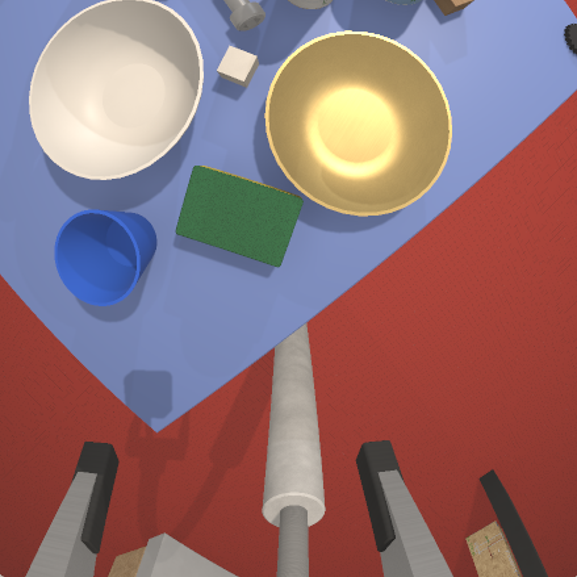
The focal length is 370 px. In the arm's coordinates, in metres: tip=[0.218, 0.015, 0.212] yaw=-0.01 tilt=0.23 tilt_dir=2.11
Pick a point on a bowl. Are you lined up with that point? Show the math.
Bowl: at (358, 122)
Spot straight below the gripper: (269, 262)
Error right in the image ≈ 0.081 m
Error up in the image ≈ 0.141 m
Image right, in the arm's axes = (cos(yaw), sin(yaw)) = (cos(-0.01), sin(-0.01)) = (1.000, -0.010)
Image up, in the arm's axes = (-sin(yaw), cos(yaw)) = (0.010, 1.000)
Move = error right * image right + error up * image up = 0.081 * (1.000, -0.010) + 0.141 * (0.010, 1.000) = (0.082, 0.140) m
Target = tip + move = (0.218, 0.015) + (0.082, 0.140) = (0.300, 0.155) m
Distance to move = sqrt(0.082^2 + 0.140^2) = 0.162 m
Lined up (within 0.02 m)? 0.162 >= 0.02, so no
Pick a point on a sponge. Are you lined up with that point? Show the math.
Sponge: at (238, 214)
Spot straight below the gripper: (269, 262)
Error right in the image ≈ -0.028 m
Error up in the image ≈ 0.052 m
Image right, in the arm's axes = (cos(yaw), sin(yaw)) = (cos(-0.01), sin(-0.01)) = (1.000, -0.010)
Image up, in the arm's axes = (-sin(yaw), cos(yaw)) = (0.010, 1.000)
Move = error right * image right + error up * image up = -0.028 * (1.000, -0.010) + 0.052 * (0.010, 1.000) = (-0.027, 0.052) m
Target = tip + move = (0.218, 0.015) + (-0.027, 0.052) = (0.191, 0.067) m
Distance to move = sqrt((-0.027)^2 + 0.052^2) = 0.059 m
Lined up (within 0.02 m)? 0.059 >= 0.02, so no
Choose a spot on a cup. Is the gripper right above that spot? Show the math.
Cup: at (104, 254)
Spot straight below the gripper: (269, 262)
Error right in the image ≈ -0.171 m
Error up in the image ≈ 0.009 m
Image right, in the arm's axes = (cos(yaw), sin(yaw)) = (cos(-0.01), sin(-0.01)) = (1.000, -0.010)
Image up, in the arm's axes = (-sin(yaw), cos(yaw)) = (0.010, 1.000)
Move = error right * image right + error up * image up = -0.171 * (1.000, -0.010) + 0.009 * (0.010, 1.000) = (-0.171, 0.011) m
Target = tip + move = (0.218, 0.015) + (-0.171, 0.011) = (0.047, 0.026) m
Distance to move = sqrt((-0.171)^2 + 0.011^2) = 0.171 m
Lined up (within 0.02 m)? 0.171 >= 0.02, so no
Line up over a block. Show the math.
Block: at (238, 66)
Spot straight below the gripper: (269, 262)
Error right in the image ≈ -0.029 m
Error up in the image ≈ 0.187 m
Image right, in the arm's axes = (cos(yaw), sin(yaw)) = (cos(-0.01), sin(-0.01)) = (1.000, -0.010)
Image up, in the arm's axes = (-sin(yaw), cos(yaw)) = (0.010, 1.000)
Move = error right * image right + error up * image up = -0.029 * (1.000, -0.010) + 0.187 * (0.010, 1.000) = (-0.027, 0.187) m
Target = tip + move = (0.218, 0.015) + (-0.027, 0.187) = (0.191, 0.202) m
Distance to move = sqrt((-0.027)^2 + 0.187^2) = 0.189 m
Lined up already (within 0.02 m)? 0.189 >= 0.02, so no
